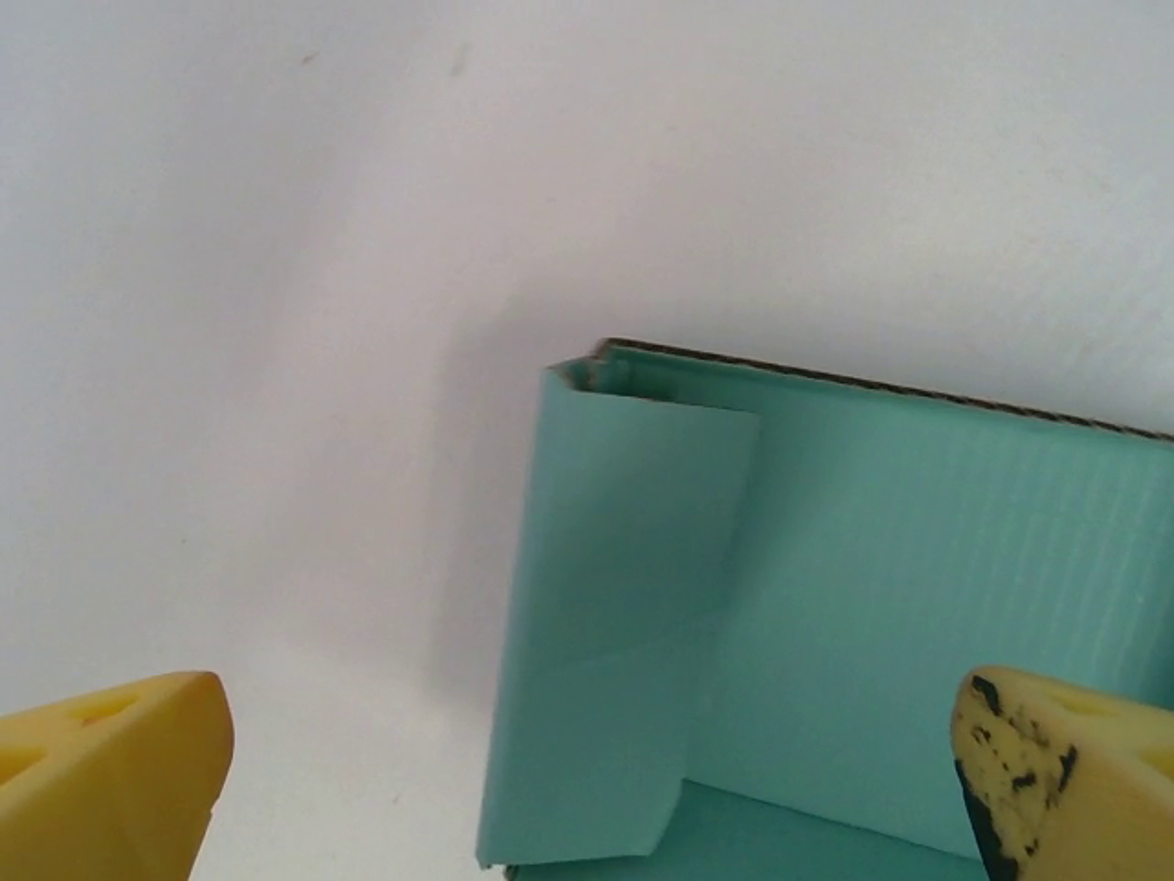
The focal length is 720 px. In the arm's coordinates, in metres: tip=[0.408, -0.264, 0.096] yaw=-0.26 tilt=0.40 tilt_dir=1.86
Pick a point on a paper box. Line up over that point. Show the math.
Paper box: pixel (881, 588)
Spot straight below the gripper: (640, 605)
Error right in the image: about 0.047 m
Error up in the image: about -0.006 m, after correcting for the viewing angle (in raw pixels, the point is above the landing spot)
Image right, in the arm's axes = (cos(yaw), sin(yaw)) = (cos(-0.26), sin(-0.26)) = (0.966, -0.257)
Image up, in the arm's axes = (-sin(yaw), cos(yaw)) = (0.257, 0.966)
Move = error right * image right + error up * image up = 0.047 * (0.966, -0.257) + (-0.006) * (0.257, 0.966) = (0.044, -0.018) m
Goal = tip + move = (0.408, -0.264) + (0.044, -0.018) = (0.452, -0.282) m
Length of the move = sqrt(0.044^2 + (-0.018)^2) = 0.048 m
Lined up already (within 0.02 m)? 0.048 >= 0.02, so no
